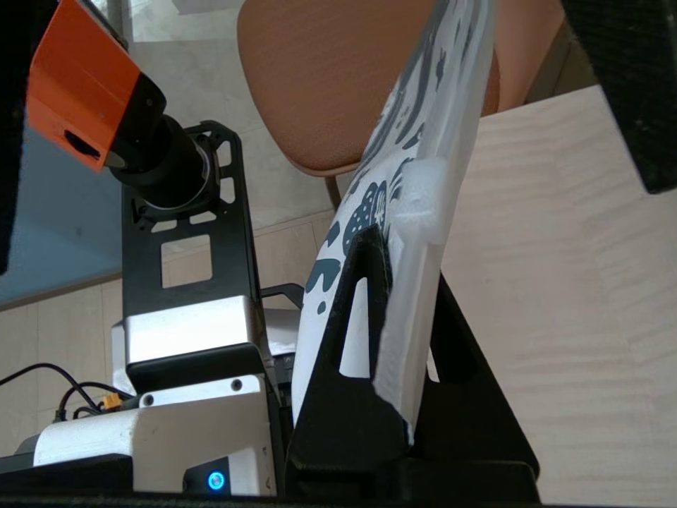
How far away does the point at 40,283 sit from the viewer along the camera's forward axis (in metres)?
1.296

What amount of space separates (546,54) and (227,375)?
0.565 metres

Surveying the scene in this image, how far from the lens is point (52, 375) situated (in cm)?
131.4

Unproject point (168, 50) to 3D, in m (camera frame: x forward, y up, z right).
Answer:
(1.711, 0.766, -0.637)

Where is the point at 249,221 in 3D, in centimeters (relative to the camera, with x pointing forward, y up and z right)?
(55.7, 4.0, -10.8)

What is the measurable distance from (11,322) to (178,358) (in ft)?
4.049

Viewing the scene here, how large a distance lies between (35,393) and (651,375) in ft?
5.007

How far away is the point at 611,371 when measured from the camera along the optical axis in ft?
0.858

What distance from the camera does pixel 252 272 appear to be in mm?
521

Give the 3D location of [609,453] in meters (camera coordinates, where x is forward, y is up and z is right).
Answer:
(0.248, -0.112, 0.152)

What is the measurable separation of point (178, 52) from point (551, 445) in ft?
5.970

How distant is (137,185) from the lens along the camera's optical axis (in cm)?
48.6

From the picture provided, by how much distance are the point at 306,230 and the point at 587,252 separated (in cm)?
102.4

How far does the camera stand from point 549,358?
0.893ft

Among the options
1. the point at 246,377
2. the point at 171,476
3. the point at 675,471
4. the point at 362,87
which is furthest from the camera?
the point at 362,87

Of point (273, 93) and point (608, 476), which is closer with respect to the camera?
point (608, 476)

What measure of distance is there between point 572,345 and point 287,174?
116.7 centimetres

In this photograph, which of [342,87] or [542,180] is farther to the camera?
[342,87]

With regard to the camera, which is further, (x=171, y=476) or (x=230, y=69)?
(x=230, y=69)

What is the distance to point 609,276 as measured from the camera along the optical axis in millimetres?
278

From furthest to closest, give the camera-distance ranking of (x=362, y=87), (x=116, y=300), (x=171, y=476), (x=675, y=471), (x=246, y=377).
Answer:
(x=116, y=300) > (x=362, y=87) > (x=246, y=377) > (x=171, y=476) > (x=675, y=471)

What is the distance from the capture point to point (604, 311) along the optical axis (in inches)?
10.74

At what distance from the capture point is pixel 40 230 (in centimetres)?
103.8
